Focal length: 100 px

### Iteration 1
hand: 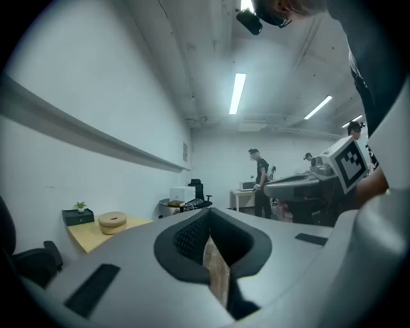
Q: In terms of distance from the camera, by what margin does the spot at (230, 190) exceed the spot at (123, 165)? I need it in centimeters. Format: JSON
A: {"value_cm": 226}
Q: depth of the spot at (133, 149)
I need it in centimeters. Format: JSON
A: {"value_cm": 108}
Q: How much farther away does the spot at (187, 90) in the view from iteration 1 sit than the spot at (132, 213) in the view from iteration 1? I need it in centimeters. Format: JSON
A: {"value_cm": 98}

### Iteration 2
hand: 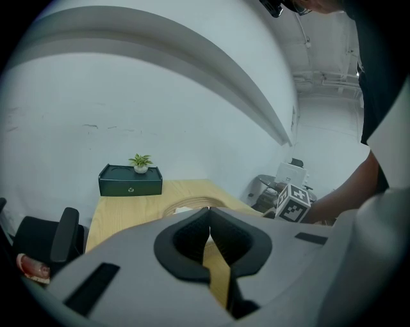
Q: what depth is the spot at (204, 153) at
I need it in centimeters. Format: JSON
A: {"value_cm": 64}
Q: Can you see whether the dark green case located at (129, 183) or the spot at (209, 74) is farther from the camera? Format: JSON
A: {"value": "spot at (209, 74)"}
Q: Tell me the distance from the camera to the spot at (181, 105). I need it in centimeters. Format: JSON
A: {"value_cm": 46}
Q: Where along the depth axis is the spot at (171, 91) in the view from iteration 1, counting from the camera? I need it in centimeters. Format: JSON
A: {"value_cm": 193}
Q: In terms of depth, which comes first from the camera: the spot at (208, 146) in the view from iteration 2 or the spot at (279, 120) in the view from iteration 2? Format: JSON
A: {"value": "spot at (208, 146) in the view from iteration 2"}
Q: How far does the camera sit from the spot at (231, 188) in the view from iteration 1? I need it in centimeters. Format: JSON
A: {"value_cm": 334}
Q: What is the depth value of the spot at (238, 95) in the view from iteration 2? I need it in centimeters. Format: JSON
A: {"value_cm": 67}
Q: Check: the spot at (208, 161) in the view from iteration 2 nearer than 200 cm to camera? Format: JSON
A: {"value": true}
